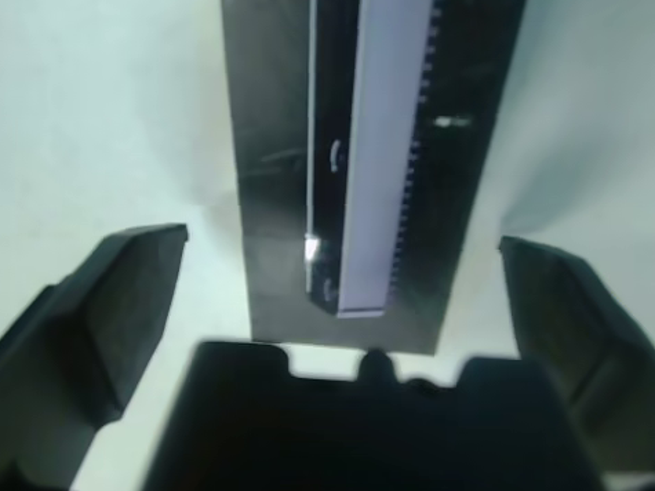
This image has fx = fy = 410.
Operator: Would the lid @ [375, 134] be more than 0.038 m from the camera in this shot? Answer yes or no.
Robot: Yes
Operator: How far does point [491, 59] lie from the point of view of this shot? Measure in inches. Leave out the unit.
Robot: 3.2
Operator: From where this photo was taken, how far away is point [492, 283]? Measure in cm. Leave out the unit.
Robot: 14.4
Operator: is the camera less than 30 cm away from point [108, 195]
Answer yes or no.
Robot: Yes
